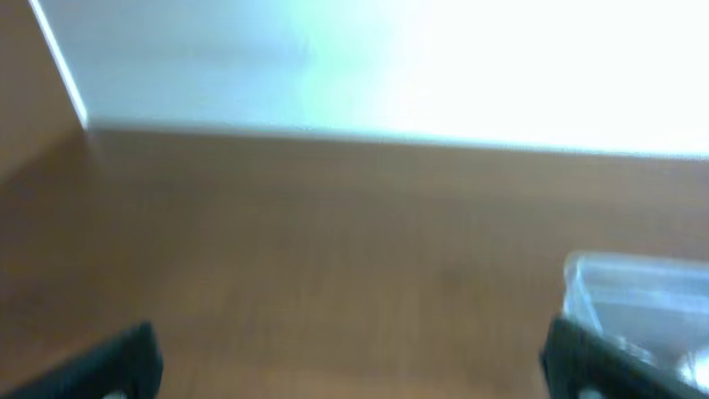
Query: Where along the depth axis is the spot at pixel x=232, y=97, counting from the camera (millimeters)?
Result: Approx. 655 mm
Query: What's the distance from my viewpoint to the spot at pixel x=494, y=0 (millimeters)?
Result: Approx. 534 mm
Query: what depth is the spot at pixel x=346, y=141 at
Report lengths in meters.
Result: Approx. 0.660 m
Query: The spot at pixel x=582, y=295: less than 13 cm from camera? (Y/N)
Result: N
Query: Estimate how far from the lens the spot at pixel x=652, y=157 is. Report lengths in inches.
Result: Approx. 24.6 in
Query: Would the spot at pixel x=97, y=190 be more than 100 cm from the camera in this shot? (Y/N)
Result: N
